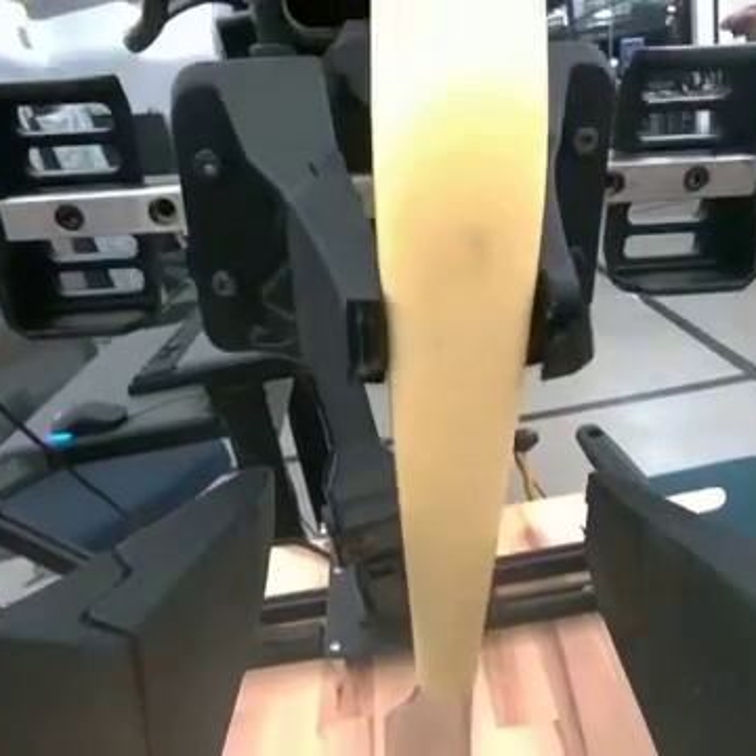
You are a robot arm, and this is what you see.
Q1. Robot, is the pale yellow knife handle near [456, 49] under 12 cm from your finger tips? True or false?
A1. true

